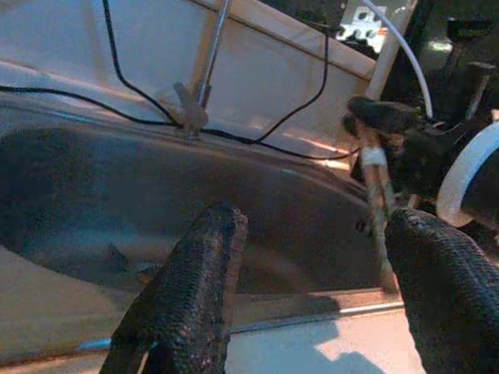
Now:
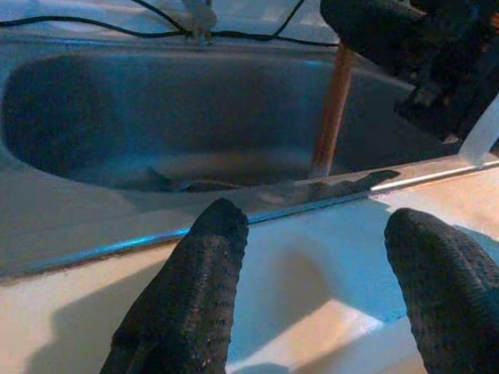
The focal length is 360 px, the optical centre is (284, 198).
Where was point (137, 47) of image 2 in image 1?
[130, 130]
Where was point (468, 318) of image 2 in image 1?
on the gripper
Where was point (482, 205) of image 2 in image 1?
hidden
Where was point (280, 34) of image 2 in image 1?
[262, 140]
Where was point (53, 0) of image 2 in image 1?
[63, 78]
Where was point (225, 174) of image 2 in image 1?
hidden
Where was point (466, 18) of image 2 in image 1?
moved
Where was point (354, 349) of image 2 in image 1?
out of view
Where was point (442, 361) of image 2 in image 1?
on the gripper
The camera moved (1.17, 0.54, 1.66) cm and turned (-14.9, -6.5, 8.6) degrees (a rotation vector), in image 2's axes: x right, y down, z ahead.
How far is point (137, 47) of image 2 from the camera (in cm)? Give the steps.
Same point in image 1: (130, 130)
Lens distortion: small
Corrected for the turn = (130, 130) rotated by (14.9, 6.5, -8.6) degrees = (151, 54)
Parallax in x = 151 - 137 = 14 px
Pixels from centre = 151 - 284 = -133 px
Depth = (focal length * move right - pixels from centre * move ahead) / parallax = (360 * 1.17 - (-133) * 1.66) / 14 = (421.2 - (-220.78)) / 14 = 641.98 / 14 = 45.9 cm
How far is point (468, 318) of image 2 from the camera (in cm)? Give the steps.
Same point in image 1: it moves with the camera, so can't triangulate
Estimated depth: about 6.3 cm
